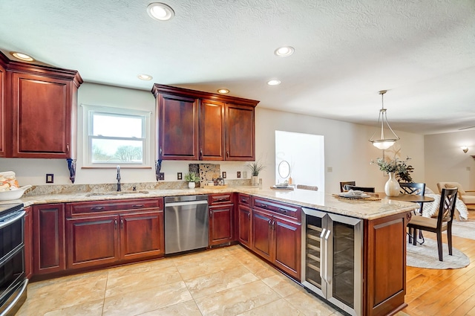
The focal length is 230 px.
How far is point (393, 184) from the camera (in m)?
3.488
